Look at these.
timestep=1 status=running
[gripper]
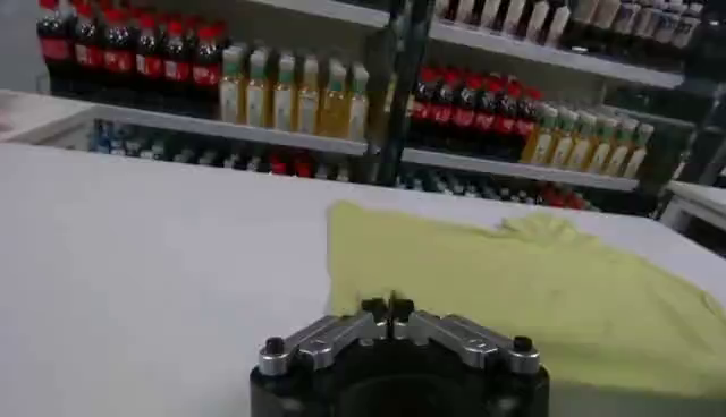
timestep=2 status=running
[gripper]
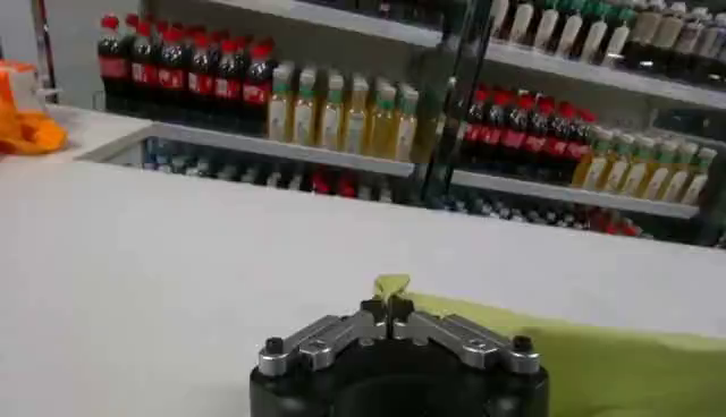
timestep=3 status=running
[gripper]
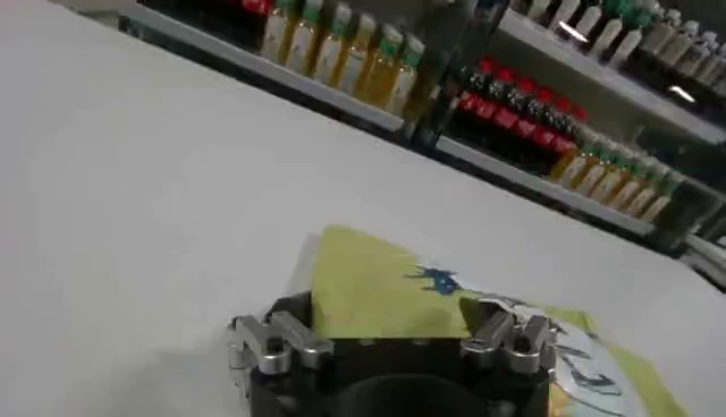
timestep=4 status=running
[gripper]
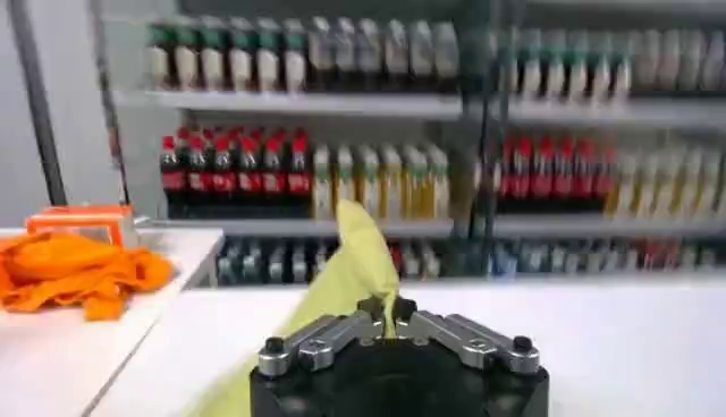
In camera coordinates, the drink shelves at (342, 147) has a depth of 124 cm.
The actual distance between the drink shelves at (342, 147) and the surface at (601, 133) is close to 105 cm.
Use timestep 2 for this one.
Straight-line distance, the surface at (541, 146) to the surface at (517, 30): 34 cm.
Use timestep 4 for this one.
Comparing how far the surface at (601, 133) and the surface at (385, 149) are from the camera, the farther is the surface at (601, 133).
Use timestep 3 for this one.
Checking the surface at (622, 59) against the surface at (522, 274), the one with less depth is the surface at (522, 274).
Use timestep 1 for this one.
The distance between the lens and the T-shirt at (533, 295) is 44 cm.
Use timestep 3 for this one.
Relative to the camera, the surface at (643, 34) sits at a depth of 106 cm.
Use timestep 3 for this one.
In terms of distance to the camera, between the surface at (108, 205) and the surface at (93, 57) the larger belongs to the surface at (93, 57).
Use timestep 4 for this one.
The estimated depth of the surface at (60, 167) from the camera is 158 cm.
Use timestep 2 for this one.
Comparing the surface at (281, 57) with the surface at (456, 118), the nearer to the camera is the surface at (456, 118).
